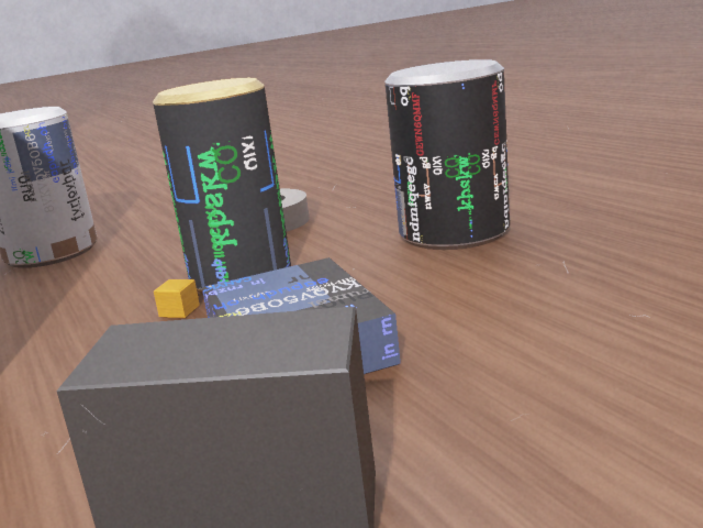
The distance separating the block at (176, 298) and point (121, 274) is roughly eleven centimetres.
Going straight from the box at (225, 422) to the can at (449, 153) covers twenty-eight centimetres.
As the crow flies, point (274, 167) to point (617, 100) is sixty centimetres.
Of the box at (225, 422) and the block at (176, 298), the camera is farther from the block.
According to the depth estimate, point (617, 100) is eighty-nine centimetres from the camera.
